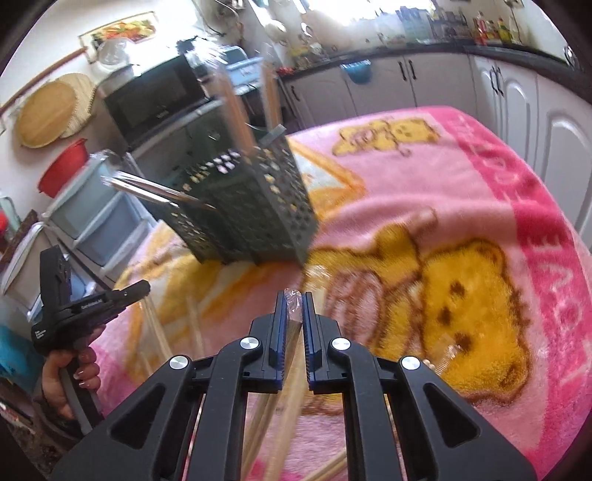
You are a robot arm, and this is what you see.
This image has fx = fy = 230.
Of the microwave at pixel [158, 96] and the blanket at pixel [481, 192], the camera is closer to the blanket.
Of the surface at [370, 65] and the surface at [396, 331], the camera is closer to the surface at [396, 331].
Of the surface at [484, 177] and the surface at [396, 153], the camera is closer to the surface at [484, 177].
